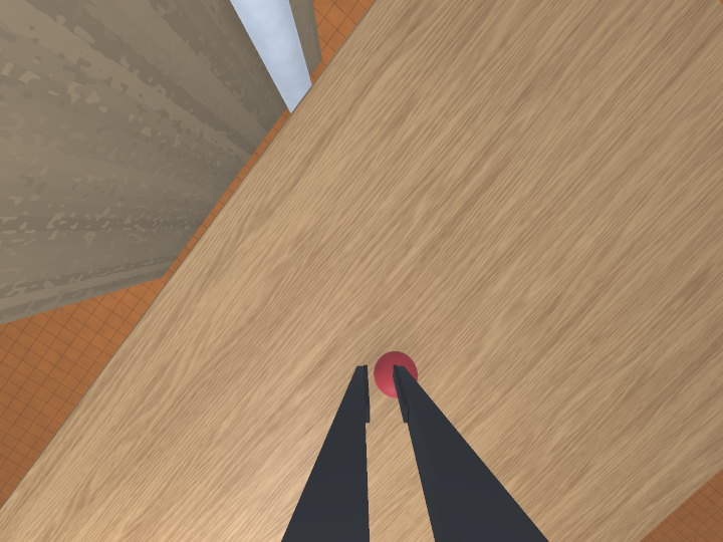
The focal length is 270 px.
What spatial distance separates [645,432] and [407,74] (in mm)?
435

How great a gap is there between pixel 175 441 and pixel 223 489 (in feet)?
0.238

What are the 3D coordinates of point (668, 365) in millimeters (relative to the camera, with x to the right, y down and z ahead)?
(317, 98, 281)

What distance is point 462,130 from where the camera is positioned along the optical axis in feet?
0.763

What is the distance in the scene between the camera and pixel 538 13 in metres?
0.219

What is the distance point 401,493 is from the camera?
0.295m

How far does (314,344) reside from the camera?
10.26 inches

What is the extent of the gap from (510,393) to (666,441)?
19.1cm

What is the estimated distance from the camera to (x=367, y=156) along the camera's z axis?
23.3 centimetres

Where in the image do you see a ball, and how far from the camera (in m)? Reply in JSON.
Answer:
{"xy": [386, 370], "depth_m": 0.233}

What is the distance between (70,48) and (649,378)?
2.486ft

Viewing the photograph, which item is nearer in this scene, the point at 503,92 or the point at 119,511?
the point at 503,92

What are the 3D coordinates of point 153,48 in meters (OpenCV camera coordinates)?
(-0.315, -0.337, 0.412)

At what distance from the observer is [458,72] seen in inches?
8.83

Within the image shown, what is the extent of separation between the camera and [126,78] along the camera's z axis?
40.9cm

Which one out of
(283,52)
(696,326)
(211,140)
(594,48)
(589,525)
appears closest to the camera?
(594,48)

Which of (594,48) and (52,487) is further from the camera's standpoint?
(52,487)

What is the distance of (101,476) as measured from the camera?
27.5 cm
